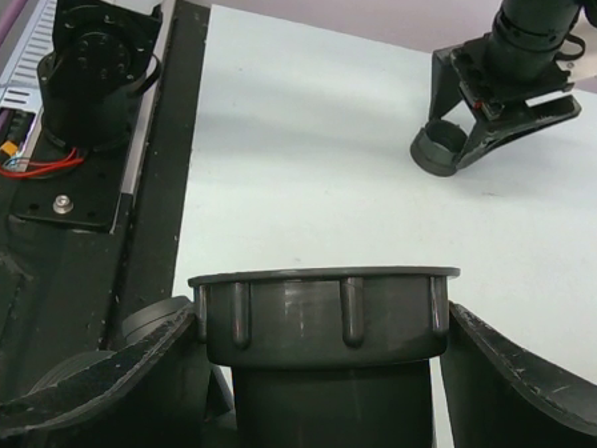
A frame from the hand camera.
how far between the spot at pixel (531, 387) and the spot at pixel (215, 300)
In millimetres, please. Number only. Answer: 71
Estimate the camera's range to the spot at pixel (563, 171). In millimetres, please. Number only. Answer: 608
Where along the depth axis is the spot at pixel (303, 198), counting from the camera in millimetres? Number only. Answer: 483
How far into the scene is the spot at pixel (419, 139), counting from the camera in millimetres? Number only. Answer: 542
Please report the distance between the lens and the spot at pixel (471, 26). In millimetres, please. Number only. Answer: 714
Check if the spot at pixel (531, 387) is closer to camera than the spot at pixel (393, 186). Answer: yes
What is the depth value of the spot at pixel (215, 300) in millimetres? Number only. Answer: 123
